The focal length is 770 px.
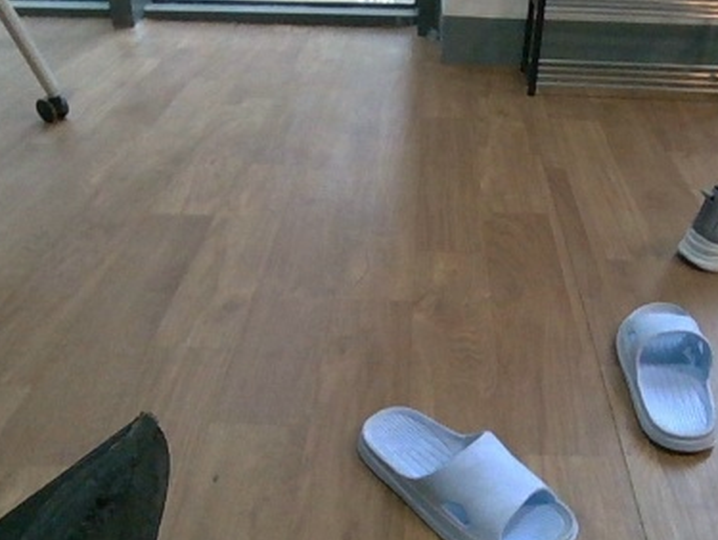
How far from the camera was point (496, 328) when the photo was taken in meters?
0.953

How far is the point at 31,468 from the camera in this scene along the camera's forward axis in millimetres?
764

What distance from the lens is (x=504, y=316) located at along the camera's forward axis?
3.193 ft

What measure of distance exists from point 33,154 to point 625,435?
3.952ft

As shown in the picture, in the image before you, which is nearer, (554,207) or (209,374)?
(209,374)

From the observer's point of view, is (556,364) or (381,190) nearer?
(556,364)

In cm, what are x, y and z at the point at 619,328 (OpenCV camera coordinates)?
(32.9, 7.4, 94.5)

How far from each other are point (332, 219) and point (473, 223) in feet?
0.734

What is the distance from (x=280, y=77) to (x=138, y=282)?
94.2cm

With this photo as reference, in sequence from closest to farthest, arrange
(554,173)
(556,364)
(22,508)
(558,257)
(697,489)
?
(22,508)
(697,489)
(556,364)
(558,257)
(554,173)

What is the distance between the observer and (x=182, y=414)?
831 millimetres

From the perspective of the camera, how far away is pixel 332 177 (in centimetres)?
136.0

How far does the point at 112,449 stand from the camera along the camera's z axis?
0.090m

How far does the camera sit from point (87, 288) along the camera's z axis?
1.061 meters

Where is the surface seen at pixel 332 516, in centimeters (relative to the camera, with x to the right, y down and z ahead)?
(-2.4, 23.0, 71.3)

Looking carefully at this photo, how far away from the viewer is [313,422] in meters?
0.816

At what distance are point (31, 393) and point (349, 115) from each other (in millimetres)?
962

